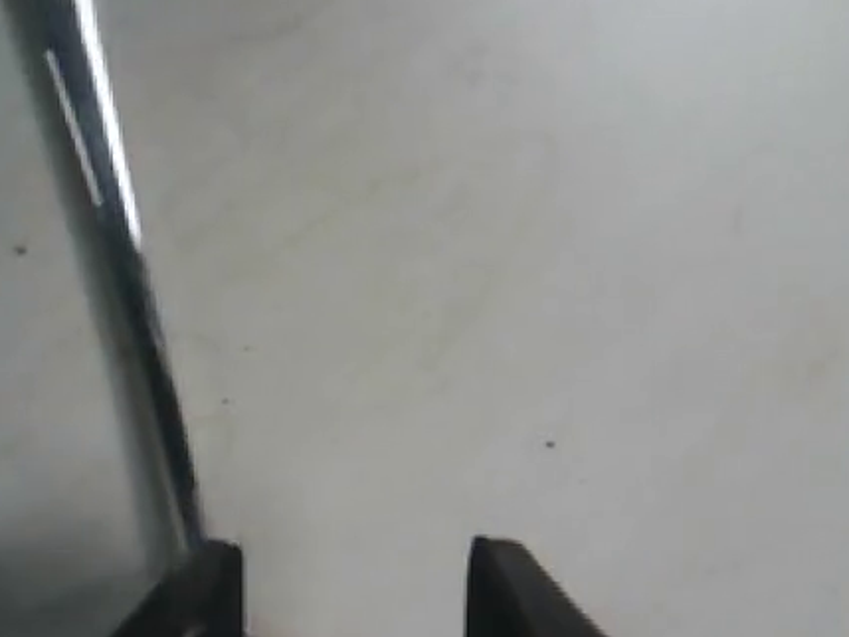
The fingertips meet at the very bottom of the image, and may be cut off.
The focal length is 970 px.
TCP centering move for the spoon located at (119, 234) (millimeters; positive means right and up): [-33, 40]
the spoon located at (119, 234) depth estimate (millimeters): 135
